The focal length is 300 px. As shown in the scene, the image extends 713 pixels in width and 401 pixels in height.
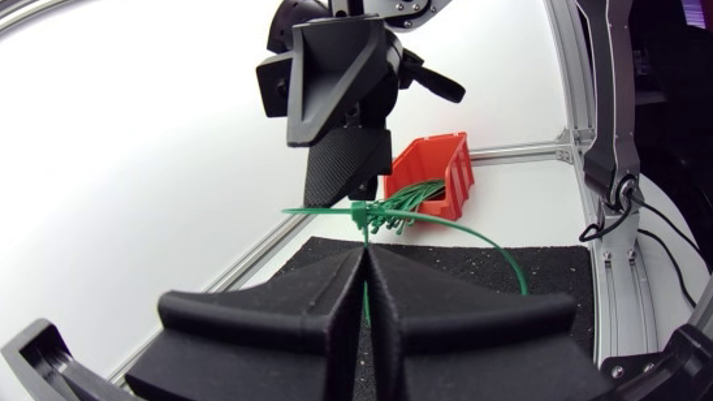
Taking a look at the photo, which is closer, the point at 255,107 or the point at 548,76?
the point at 548,76

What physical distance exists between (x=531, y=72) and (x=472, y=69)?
6.16 inches

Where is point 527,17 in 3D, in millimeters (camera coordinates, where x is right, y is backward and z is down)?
(410, -516, -427)

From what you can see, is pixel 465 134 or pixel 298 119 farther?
pixel 465 134

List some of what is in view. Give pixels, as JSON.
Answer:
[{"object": "tie", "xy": [453, 225]}]

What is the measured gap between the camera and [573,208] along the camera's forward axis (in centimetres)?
45.7

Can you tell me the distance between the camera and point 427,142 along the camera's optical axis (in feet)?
2.341

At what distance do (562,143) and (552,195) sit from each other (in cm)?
19.9

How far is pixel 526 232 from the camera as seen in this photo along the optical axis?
0.467 metres

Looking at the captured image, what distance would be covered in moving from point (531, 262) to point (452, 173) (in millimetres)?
234

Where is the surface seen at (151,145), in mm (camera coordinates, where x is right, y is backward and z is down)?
(-433, -505, -105)

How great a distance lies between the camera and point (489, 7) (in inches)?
21.70

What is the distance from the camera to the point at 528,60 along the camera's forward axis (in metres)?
0.575

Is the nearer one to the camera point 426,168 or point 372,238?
point 372,238

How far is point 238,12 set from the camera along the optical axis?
0.647 metres

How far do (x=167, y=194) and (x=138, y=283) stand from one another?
0.665 feet

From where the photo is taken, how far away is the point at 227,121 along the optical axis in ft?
2.157

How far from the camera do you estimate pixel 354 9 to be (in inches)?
5.36
